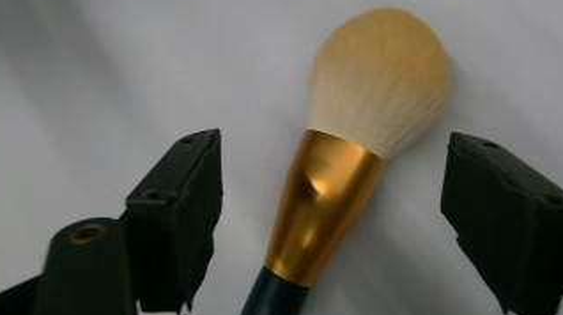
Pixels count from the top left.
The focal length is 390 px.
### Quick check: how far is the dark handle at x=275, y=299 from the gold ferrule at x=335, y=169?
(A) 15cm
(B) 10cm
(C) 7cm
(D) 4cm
(D)

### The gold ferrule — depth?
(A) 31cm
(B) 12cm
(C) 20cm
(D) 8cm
(B)

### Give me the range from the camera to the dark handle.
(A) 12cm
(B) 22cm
(A)

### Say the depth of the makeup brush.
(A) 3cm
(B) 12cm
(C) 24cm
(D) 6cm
(B)

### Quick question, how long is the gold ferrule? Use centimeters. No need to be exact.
5cm.

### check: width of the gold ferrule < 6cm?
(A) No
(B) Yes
(B)

